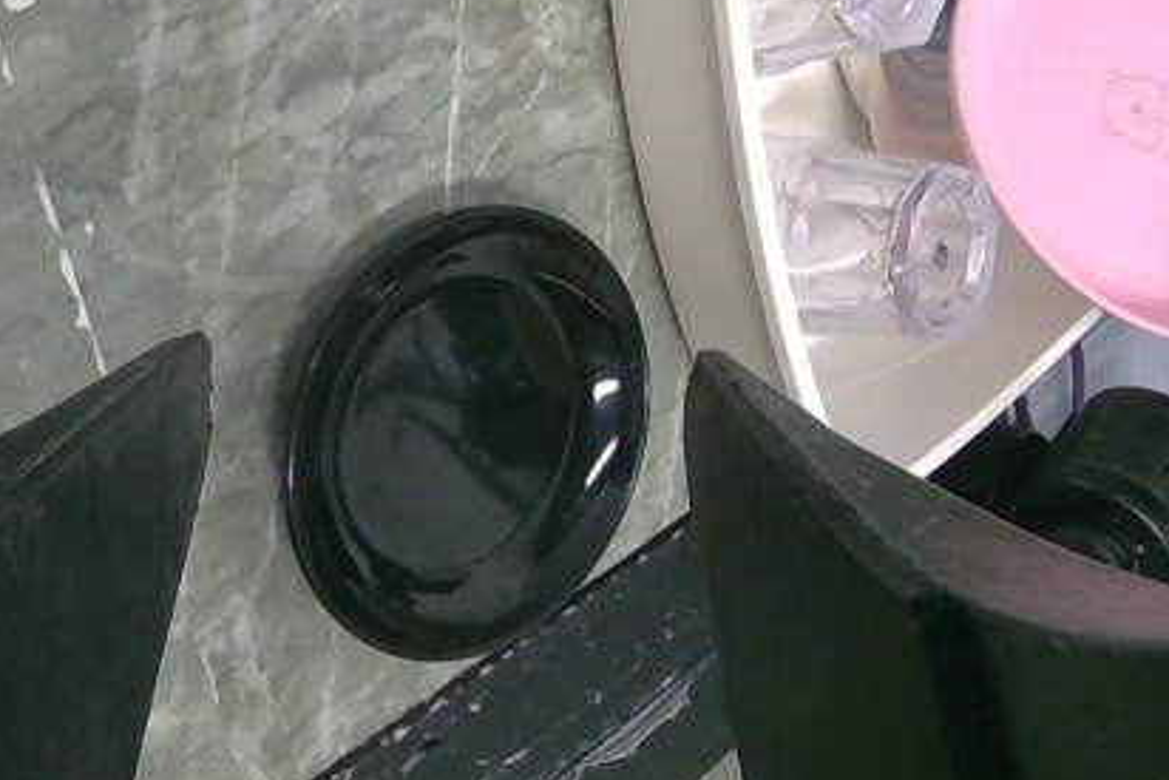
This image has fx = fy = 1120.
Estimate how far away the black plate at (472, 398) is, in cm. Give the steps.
Real span ≈ 14.7 cm
Edge pixels: (438, 658), (494, 208)
Apparent span = √((494 - 438)² + (658 - 208)²) = 453 px
Distance = focal length × real span / apparent span = 1120 × 14.7 / 453 = 36.3 cm
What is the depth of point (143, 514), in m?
0.122
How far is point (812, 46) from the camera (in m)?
0.374
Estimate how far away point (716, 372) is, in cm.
13.2
